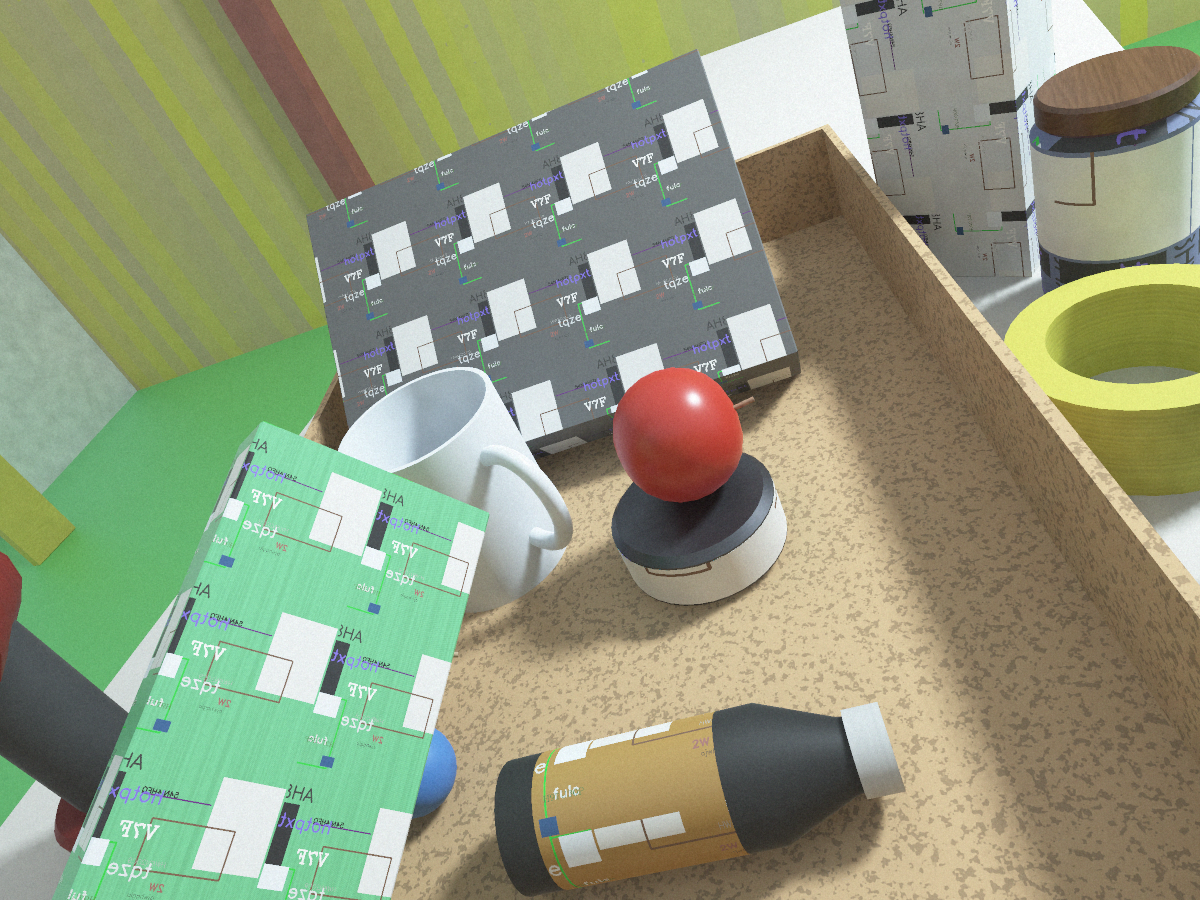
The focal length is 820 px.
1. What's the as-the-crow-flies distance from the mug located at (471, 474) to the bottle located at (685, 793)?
Around 19.4cm
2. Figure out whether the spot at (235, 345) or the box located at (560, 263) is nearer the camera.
The box located at (560, 263)
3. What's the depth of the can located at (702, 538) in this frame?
Around 38.5cm
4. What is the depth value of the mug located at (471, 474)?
Around 41.3cm
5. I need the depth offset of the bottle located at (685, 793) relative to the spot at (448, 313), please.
Around -25.2cm
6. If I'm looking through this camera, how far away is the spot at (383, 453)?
Around 47.3cm
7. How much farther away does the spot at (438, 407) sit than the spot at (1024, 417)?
Around 14.5cm
